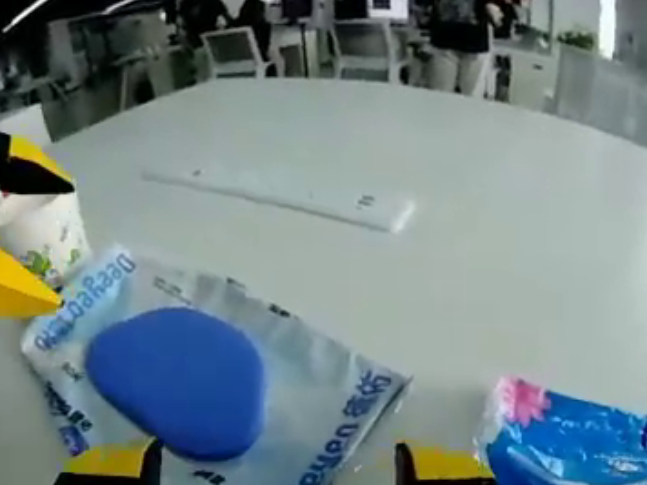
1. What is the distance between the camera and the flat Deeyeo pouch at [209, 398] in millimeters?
162 mm.
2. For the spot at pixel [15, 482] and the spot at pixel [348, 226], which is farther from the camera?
The spot at pixel [348, 226].
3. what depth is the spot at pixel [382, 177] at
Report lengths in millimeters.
387 mm.
